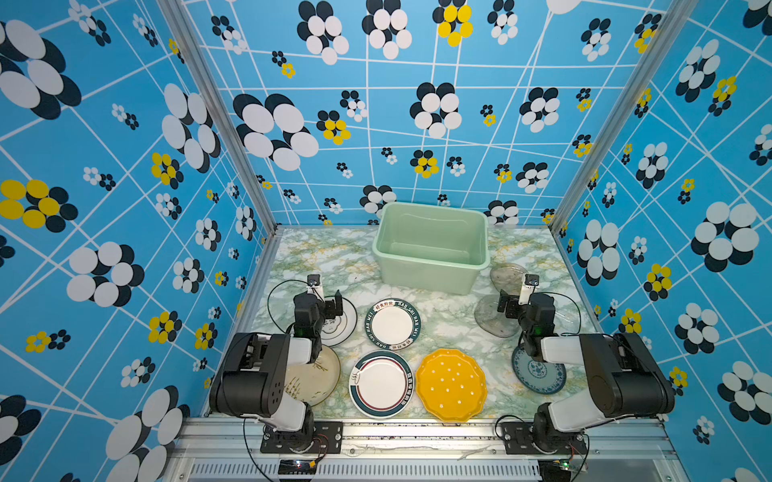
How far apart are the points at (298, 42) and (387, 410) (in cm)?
99.8
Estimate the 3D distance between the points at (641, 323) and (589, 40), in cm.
78.1
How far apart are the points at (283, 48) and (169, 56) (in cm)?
26.5
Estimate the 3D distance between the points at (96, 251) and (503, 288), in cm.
106.2
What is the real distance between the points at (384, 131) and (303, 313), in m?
0.63
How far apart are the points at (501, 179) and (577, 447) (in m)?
0.84
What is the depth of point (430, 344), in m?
0.91
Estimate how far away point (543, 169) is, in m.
1.06
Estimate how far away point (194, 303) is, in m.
0.81
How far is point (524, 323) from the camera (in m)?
0.79
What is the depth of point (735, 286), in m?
0.61
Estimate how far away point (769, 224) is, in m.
0.55
